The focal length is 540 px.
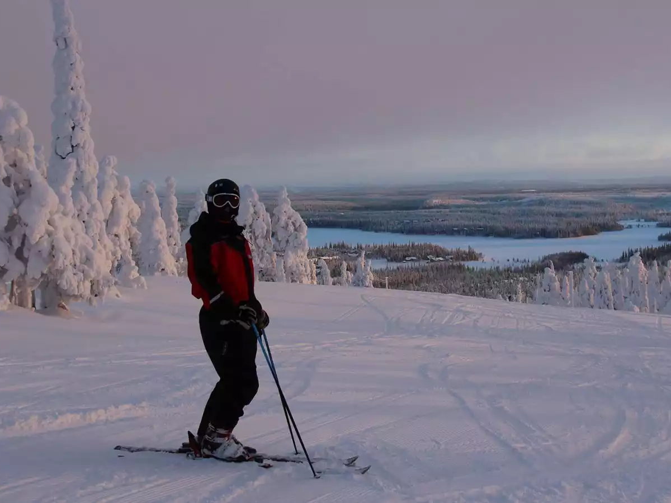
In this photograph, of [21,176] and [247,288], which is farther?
[21,176]

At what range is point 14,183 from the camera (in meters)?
11.4

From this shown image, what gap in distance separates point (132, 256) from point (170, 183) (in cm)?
715

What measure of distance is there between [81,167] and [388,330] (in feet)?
36.0

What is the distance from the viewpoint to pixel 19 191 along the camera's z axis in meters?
11.4

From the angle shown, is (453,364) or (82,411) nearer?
(82,411)

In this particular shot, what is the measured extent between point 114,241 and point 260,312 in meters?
19.9

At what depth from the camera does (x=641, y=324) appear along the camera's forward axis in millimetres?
12560

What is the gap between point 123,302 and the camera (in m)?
14.2

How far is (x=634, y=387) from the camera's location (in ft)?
23.4

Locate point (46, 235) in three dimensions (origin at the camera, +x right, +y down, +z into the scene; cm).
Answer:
(-567, -31, 1108)

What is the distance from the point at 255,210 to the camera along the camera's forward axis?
39.5 m

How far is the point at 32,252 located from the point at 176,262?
24.2m

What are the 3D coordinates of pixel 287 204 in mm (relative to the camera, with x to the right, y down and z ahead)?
(-3435, -3402, 39599)

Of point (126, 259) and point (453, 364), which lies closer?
point (453, 364)

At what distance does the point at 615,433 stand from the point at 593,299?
58031 millimetres

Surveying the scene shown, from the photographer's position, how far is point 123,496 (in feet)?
12.8

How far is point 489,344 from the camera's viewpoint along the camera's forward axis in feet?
34.0

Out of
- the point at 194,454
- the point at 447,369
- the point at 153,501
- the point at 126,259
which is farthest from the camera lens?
the point at 126,259

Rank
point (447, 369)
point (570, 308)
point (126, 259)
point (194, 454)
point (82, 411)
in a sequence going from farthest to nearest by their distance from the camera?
point (126, 259), point (570, 308), point (447, 369), point (82, 411), point (194, 454)

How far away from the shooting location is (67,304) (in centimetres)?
1248

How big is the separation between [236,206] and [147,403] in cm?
307

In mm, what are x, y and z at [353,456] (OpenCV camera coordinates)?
(162, 1778, 4654)
